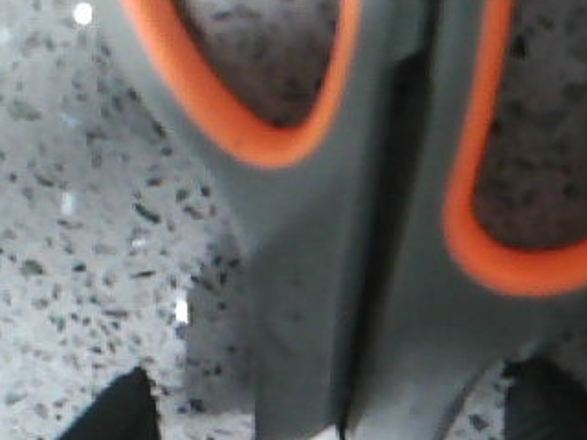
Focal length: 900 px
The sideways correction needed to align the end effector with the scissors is 0.5 centimetres to the right.
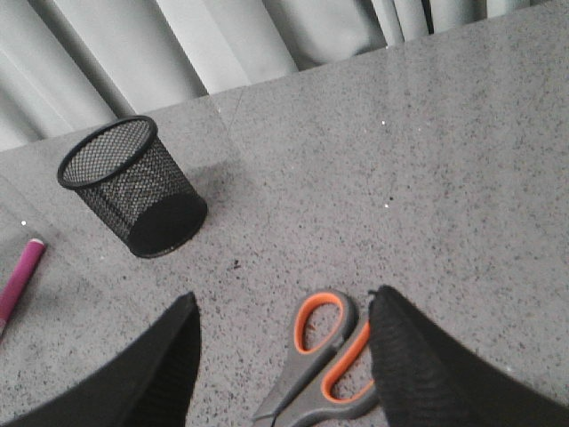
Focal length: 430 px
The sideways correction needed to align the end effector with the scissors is 0.8 centimetres to the right.
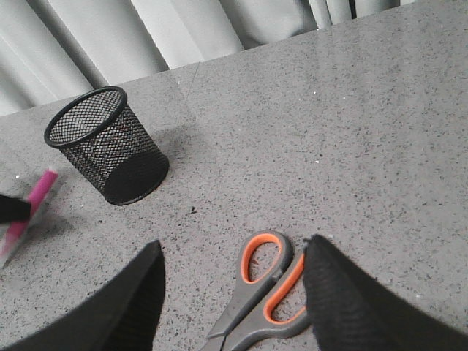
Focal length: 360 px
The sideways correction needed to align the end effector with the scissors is 0.7 centimetres to the right.
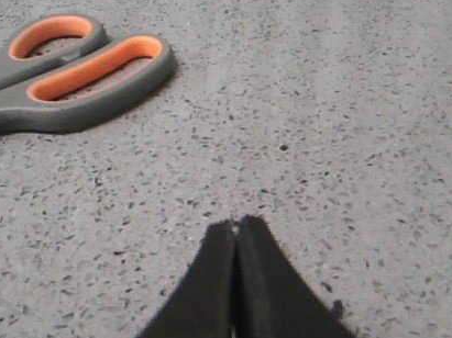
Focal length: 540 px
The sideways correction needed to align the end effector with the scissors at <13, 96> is 8.6 centimetres to the left.
